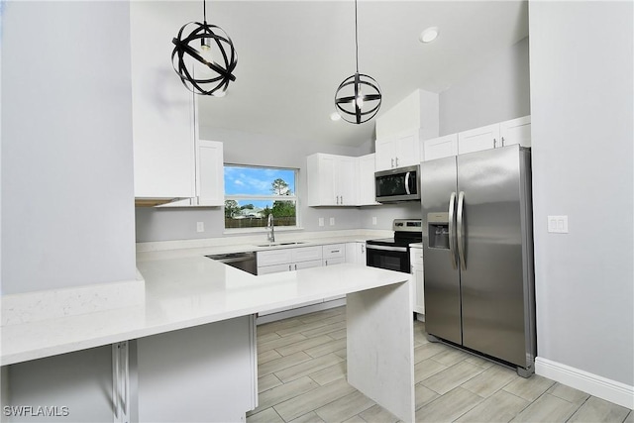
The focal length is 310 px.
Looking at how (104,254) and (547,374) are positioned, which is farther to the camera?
(547,374)

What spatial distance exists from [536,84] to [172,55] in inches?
98.1

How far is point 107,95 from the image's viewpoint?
1.25 meters

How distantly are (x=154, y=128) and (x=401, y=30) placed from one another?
7.75ft

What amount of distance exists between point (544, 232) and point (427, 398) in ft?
4.80

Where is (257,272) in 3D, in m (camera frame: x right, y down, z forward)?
(-0.68, 0.69, 3.49)

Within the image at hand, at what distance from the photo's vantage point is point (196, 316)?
1.10 m

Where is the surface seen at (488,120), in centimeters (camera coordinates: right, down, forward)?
(190, -101, 343)

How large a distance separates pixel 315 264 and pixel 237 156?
1.73 metres

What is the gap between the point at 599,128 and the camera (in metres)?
2.02

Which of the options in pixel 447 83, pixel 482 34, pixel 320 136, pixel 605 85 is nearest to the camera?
pixel 605 85

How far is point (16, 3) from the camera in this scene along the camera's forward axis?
3.67 feet

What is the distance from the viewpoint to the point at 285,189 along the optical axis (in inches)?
178

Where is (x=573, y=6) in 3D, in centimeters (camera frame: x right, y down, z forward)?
(176, -141, 213)

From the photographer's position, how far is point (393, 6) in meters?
2.56

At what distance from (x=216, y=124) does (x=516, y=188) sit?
3.25 m

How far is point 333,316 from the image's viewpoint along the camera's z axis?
3.71 m

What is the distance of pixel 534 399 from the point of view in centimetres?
197

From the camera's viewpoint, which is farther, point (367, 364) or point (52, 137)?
point (367, 364)

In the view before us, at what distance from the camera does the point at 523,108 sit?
10.3ft

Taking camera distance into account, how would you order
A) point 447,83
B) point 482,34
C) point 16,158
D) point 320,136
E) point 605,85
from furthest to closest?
point 320,136 > point 447,83 > point 482,34 > point 605,85 > point 16,158

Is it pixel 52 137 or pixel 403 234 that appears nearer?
pixel 52 137

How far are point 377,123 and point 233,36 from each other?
2276 mm
